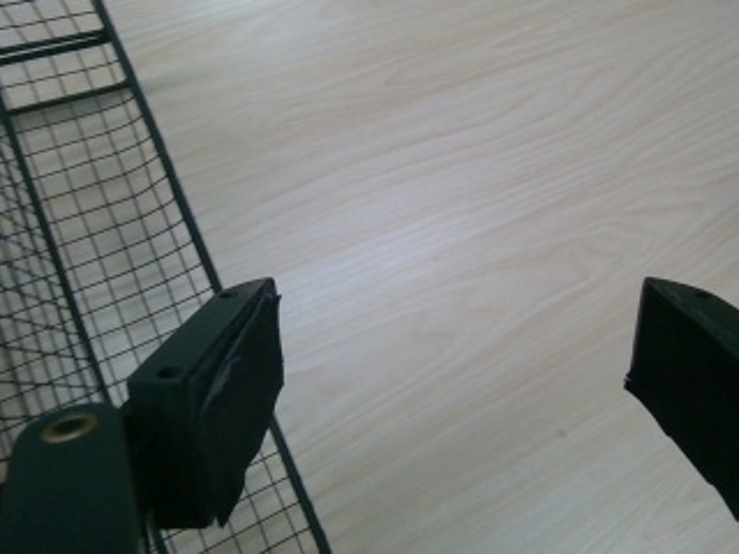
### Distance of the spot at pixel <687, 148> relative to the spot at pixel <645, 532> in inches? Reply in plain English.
Just about 11.4 in.

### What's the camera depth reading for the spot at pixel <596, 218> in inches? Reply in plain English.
Estimated at 14.0 in.

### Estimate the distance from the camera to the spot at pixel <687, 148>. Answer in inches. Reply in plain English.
It's roughly 15.2 in from the lens.

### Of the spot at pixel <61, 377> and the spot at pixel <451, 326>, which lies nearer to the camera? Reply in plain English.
the spot at pixel <61, 377>

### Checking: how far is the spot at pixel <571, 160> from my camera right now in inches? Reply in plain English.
14.4 in or so.

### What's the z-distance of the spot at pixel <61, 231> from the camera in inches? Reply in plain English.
Around 11.8 in.

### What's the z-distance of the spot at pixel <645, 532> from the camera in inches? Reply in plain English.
Around 11.9 in.

